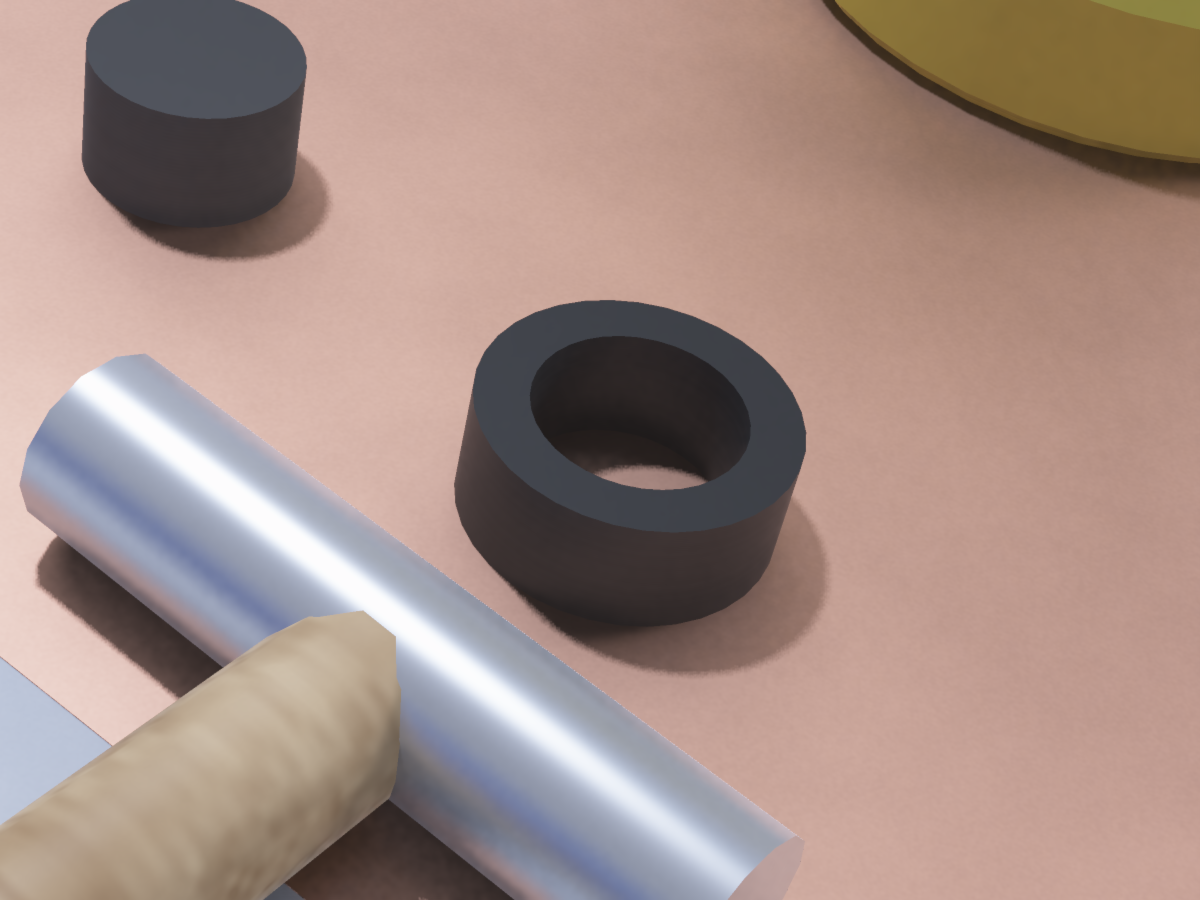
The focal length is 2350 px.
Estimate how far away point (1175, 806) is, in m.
0.32
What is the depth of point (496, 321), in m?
0.37
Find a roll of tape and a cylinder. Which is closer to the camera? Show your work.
Roll of tape: pixel (611, 526), depth ≈ 31.6 cm
Cylinder: pixel (192, 110), depth ≈ 36.2 cm
Compare the depths: 31.6 < 36.2
Closer to the camera: roll of tape
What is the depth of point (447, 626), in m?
0.29
